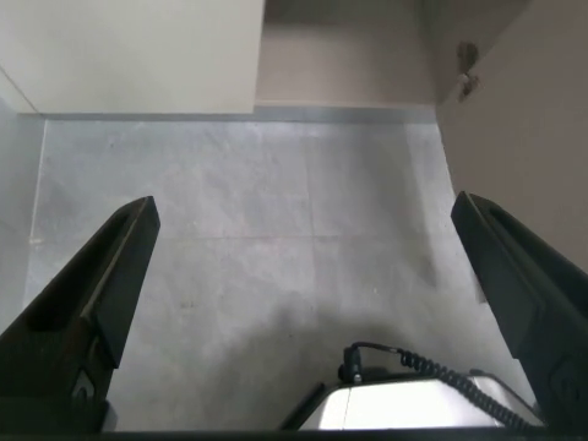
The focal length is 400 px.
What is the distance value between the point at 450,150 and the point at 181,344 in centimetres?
58.4

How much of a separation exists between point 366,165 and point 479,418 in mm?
495

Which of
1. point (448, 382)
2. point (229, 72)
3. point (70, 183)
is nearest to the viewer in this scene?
point (448, 382)

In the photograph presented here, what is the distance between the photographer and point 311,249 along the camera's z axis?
0.770 metres

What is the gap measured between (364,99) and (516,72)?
24.1 cm

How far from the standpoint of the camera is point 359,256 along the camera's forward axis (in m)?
0.780

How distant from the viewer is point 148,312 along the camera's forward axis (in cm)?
69.6

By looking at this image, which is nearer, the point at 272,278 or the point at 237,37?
the point at 237,37

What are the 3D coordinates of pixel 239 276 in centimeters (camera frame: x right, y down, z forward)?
(-10.0, 10.2, 73.7)

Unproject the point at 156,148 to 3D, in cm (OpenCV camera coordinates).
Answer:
(-27.0, -14.0, 78.2)

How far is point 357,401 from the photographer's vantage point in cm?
49.5

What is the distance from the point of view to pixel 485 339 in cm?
79.0

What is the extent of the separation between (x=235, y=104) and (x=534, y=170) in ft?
1.539

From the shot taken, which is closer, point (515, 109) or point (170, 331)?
point (515, 109)

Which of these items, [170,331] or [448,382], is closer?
[448,382]

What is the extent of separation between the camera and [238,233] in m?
0.758

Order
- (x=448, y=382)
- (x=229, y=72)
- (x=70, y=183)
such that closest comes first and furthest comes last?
(x=448, y=382) → (x=229, y=72) → (x=70, y=183)

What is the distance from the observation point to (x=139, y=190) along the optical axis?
747 mm

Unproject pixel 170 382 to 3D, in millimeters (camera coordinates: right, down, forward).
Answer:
(-210, 277, 675)

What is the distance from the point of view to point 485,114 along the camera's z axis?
0.634 metres

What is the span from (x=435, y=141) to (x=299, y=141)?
291 mm

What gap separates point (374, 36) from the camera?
0.771m

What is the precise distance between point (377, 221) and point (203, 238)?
1.113ft
